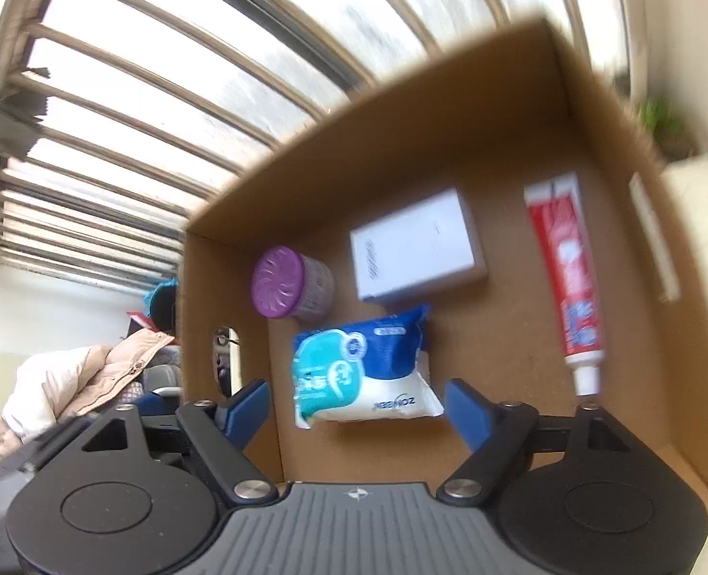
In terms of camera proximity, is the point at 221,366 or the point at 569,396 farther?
the point at 221,366

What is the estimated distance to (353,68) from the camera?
0.468 m

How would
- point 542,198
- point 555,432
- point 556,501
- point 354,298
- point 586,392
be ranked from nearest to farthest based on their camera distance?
1. point 556,501
2. point 555,432
3. point 586,392
4. point 542,198
5. point 354,298

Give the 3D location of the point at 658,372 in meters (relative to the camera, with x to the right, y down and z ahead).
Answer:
(0.182, 0.049, 0.151)

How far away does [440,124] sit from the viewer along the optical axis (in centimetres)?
22.3

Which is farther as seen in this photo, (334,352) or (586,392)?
(334,352)

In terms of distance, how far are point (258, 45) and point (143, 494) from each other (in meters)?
0.576

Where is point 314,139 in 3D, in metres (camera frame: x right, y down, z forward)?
(-0.027, -0.100, 0.227)

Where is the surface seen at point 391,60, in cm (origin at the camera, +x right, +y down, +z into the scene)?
(5.8, -36.3, 48.6)

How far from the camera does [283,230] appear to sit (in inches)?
13.60

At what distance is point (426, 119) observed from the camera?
21.8 centimetres

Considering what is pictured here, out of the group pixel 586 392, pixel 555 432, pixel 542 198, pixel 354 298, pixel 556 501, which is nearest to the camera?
pixel 556 501

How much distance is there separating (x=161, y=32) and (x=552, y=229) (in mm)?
542

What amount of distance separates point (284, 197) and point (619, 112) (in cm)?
25.2

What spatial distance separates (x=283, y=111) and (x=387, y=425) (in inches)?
20.82

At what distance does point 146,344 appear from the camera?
0.782m

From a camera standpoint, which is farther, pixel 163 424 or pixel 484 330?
pixel 484 330

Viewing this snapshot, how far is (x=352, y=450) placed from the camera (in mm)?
286

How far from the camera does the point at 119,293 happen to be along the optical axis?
1397 millimetres

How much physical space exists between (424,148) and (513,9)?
393mm

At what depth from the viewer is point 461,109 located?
0.209m

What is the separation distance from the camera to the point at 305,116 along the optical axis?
0.575m

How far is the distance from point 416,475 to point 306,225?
0.802ft
